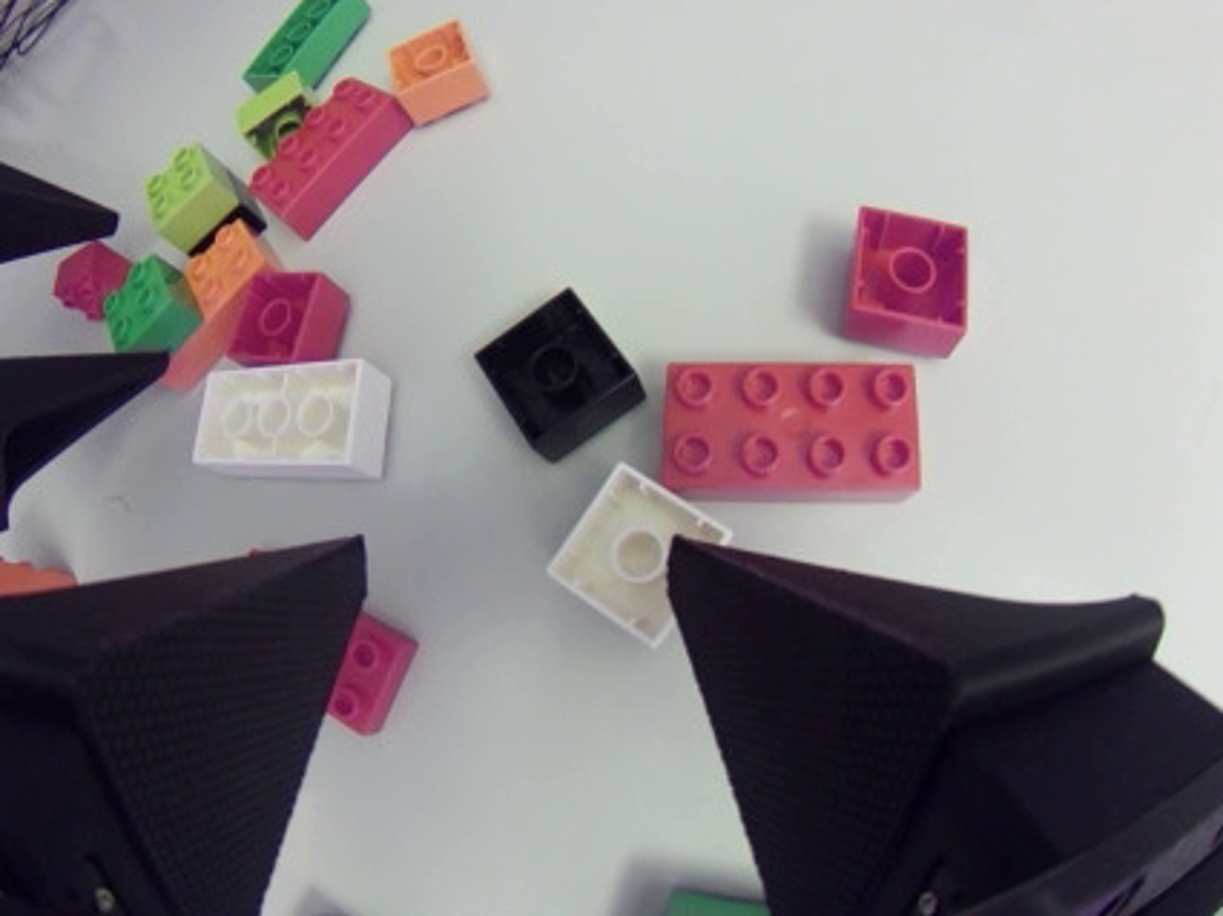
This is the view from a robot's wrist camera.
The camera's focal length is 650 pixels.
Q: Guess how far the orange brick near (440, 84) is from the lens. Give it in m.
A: Around 0.221 m.
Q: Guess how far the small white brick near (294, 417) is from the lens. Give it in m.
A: Around 0.187 m.
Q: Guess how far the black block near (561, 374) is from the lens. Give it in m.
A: Around 0.171 m.
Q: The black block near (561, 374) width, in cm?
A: Around 3.1 cm across.
